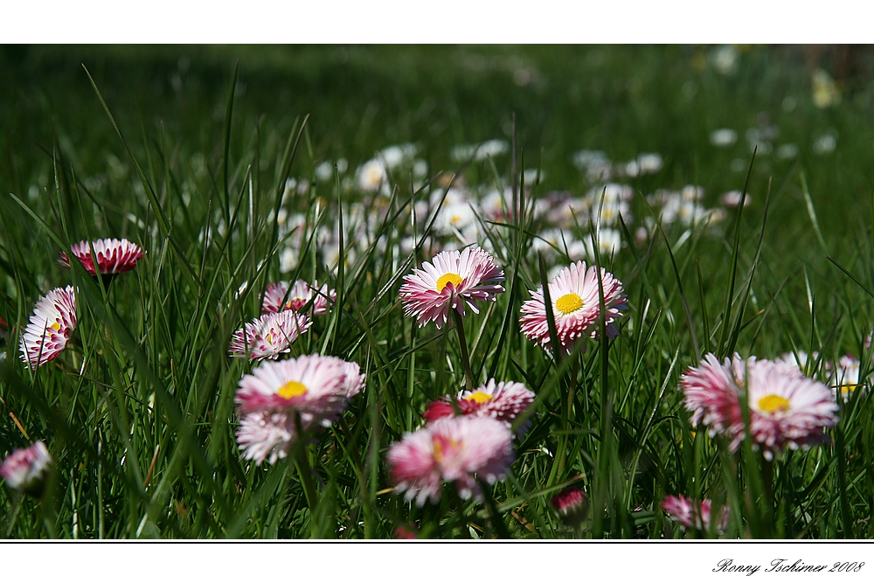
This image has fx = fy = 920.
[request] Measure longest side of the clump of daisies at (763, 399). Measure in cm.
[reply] 4.9
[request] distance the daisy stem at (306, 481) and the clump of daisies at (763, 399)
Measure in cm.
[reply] 15.1
